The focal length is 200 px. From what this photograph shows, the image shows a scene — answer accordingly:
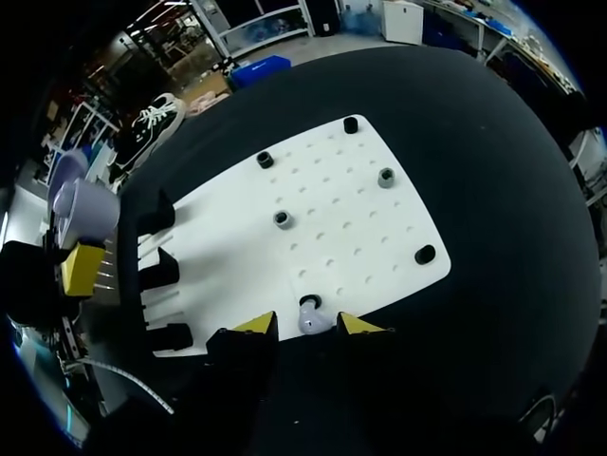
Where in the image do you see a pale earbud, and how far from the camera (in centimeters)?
(313,321), 9.5 centimeters

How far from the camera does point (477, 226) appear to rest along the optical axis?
4.63 inches

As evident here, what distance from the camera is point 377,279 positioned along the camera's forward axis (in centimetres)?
12.2

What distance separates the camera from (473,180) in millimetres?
126

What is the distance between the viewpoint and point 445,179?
133 millimetres

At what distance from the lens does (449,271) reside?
116 mm

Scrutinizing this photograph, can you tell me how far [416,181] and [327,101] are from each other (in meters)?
0.13

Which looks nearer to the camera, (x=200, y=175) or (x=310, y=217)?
(x=310, y=217)

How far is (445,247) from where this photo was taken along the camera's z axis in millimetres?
121

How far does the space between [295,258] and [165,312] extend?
149 mm

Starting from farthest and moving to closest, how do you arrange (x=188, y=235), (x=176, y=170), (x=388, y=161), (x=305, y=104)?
1. (x=176, y=170)
2. (x=305, y=104)
3. (x=188, y=235)
4. (x=388, y=161)

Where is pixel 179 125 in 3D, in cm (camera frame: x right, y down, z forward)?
(-40.9, -36.0, 46.8)

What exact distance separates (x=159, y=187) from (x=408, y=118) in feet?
1.05

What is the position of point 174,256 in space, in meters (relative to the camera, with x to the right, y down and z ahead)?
(-0.132, 0.018, 0.167)

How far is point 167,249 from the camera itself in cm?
17.3

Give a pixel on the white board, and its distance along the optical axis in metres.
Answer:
(360, 242), 0.131 metres

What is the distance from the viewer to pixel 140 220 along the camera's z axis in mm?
149

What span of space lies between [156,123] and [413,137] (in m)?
0.67
